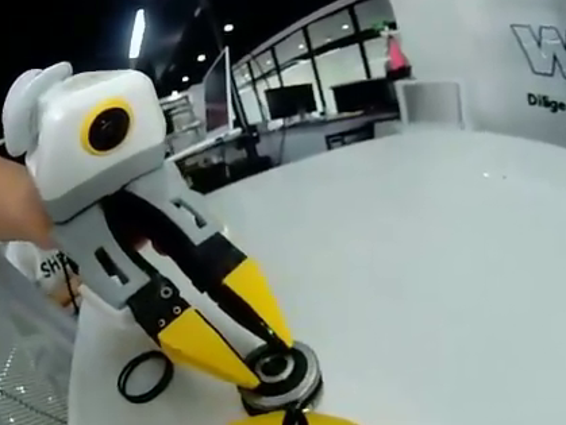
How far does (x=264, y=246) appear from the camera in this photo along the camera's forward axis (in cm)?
29.6

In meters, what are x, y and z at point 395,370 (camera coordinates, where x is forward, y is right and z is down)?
(0.121, 0.058, 0.079)

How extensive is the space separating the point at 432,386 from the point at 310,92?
286.3cm

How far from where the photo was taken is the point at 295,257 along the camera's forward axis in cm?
25.9

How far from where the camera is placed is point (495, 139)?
0.685 metres

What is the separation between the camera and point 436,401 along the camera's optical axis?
0.096 m

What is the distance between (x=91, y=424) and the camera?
0.377ft

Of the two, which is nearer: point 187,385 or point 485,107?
point 187,385

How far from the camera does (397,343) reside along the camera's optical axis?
0.453ft

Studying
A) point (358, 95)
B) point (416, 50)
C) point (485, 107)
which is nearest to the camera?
point (485, 107)

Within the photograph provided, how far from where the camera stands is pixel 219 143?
0.706 m

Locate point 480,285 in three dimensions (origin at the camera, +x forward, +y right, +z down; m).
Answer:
(0.162, 0.139, 0.045)

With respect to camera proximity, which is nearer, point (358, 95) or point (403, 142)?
point (403, 142)

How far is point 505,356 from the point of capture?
0.339 ft

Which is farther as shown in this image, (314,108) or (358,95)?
(358,95)

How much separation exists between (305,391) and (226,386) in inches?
2.18

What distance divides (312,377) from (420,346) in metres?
0.066

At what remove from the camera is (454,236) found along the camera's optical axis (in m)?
0.230

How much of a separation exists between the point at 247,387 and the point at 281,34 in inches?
175.61

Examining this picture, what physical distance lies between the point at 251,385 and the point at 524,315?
0.169 meters

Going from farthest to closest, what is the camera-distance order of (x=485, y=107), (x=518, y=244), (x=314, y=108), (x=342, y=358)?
(x=314, y=108)
(x=485, y=107)
(x=518, y=244)
(x=342, y=358)

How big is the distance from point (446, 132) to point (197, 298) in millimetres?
970

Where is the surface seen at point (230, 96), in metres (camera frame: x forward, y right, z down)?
(0.680, -0.132, -0.300)
